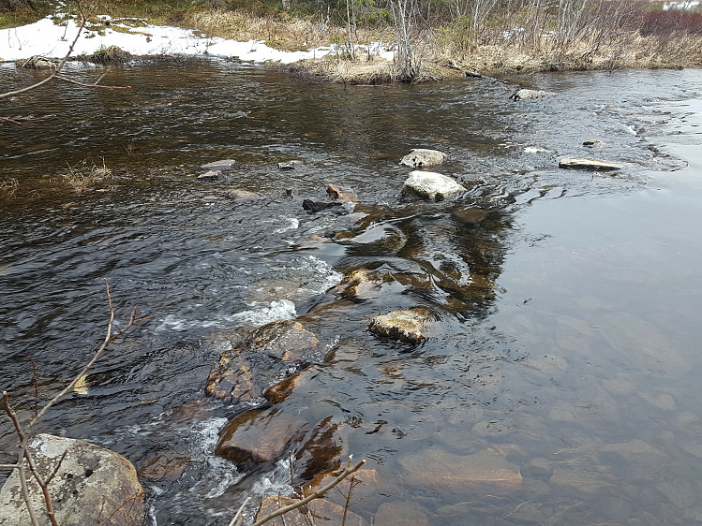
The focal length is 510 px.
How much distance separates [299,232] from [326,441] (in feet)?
13.8

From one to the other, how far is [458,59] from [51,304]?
784 inches

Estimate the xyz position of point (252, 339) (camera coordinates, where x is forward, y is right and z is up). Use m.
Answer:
(5.36, -1.03, -0.80)

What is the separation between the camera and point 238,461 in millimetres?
3987

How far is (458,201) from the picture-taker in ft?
29.1

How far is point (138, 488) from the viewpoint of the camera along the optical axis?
11.9 ft

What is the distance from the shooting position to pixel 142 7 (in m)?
31.3

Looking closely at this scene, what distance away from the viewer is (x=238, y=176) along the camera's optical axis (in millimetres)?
10097

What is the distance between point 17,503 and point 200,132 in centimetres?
1102

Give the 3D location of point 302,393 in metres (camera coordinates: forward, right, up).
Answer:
(4.63, -0.44, -1.18)

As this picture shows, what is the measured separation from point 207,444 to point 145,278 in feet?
10.0

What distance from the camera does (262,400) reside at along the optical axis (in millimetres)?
4618

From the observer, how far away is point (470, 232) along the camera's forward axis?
25.5 ft

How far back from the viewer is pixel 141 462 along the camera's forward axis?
3.96m

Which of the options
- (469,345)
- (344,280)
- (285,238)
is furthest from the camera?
(285,238)

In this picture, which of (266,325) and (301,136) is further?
(301,136)

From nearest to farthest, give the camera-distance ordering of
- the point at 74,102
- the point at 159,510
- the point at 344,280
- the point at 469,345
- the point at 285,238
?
the point at 159,510, the point at 469,345, the point at 344,280, the point at 285,238, the point at 74,102

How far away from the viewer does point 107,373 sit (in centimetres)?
492

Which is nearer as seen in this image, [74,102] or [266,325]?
[266,325]

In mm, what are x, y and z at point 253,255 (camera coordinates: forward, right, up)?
(7138, -1356, 98)

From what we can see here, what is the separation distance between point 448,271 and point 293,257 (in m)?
2.12

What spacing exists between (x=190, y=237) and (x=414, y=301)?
142 inches

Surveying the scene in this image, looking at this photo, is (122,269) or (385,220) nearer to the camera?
(122,269)
